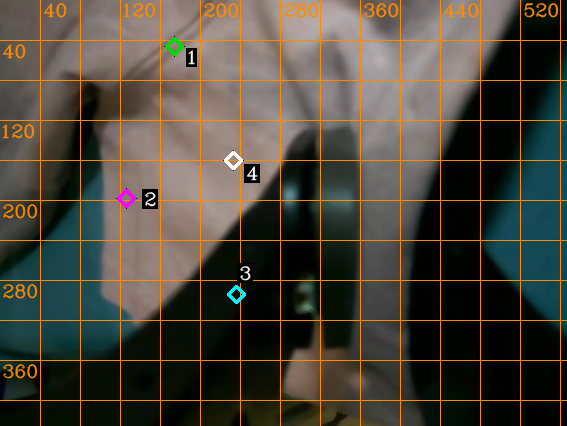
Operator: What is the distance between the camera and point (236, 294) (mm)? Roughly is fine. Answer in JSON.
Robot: {"answer_mm": 74}
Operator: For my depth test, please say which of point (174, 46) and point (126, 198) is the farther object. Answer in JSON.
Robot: {"answer": "point (126, 198)"}
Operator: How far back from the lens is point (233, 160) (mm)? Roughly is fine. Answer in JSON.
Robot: {"answer_mm": 155}
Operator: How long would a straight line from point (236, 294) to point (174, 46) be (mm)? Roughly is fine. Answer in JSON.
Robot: {"answer_mm": 111}
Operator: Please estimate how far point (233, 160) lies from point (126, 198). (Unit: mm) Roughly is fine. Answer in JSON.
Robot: {"answer_mm": 63}
